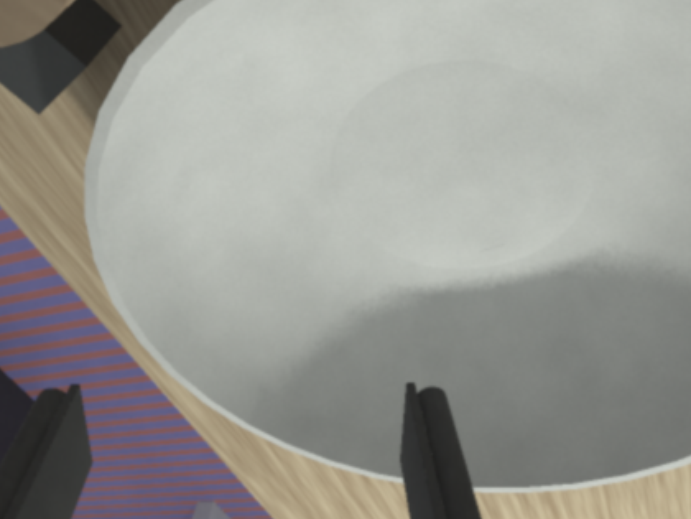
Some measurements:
- the surface at (563, 345) depth from viewpoint: 21 centimeters.
- the block near (50, 53) depth from viewpoint: 15 centimeters.
- the bowl near (491, 188) depth from viewpoint: 19 centimeters.
- the surface at (525, 218) depth from viewpoint: 19 centimeters.
- the surface at (73, 147) depth from viewpoint: 20 centimeters.
- the surface at (601, 394) depth from viewpoint: 21 centimeters.
- distance from camera to the surface at (50, 208): 22 centimeters.
